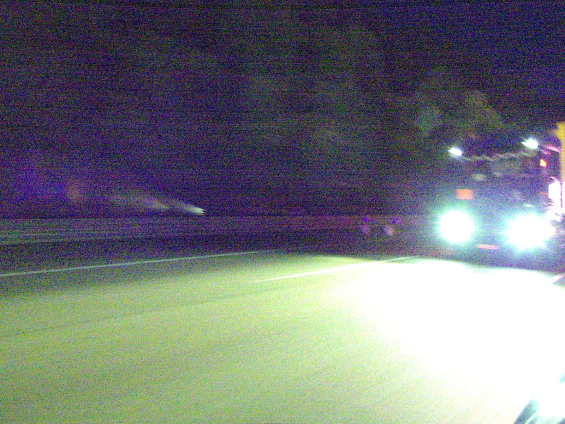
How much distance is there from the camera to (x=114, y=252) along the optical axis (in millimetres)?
10952

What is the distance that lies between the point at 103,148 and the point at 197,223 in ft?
19.2

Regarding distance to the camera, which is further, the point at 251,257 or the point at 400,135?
the point at 400,135

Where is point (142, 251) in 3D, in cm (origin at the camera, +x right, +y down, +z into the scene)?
(-462, 124, 1146)

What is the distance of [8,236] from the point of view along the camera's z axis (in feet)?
34.5

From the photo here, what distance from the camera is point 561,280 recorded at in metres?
7.59

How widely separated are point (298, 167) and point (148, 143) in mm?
10741

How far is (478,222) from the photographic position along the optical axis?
10.6 m

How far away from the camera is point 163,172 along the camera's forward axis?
1745cm

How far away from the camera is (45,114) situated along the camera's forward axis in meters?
14.1

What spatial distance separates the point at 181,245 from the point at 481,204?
10195 mm

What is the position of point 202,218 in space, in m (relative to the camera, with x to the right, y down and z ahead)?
(-3.41, 0.25, 14.78)

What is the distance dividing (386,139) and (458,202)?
23351 millimetres

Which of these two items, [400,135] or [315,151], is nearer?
[315,151]

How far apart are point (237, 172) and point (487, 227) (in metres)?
13.6

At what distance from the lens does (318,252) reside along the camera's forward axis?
11.6 meters

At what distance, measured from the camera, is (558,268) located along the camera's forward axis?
9.08 metres

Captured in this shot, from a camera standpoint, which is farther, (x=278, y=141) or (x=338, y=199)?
(x=338, y=199)

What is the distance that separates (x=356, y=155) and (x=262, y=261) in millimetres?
17596

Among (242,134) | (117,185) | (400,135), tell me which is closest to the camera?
(117,185)

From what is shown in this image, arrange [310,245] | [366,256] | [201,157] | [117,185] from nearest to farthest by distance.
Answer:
[366,256]
[310,245]
[117,185]
[201,157]

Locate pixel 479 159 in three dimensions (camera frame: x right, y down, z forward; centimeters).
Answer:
(658, -167, 1184)

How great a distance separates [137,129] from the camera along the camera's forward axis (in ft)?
53.1
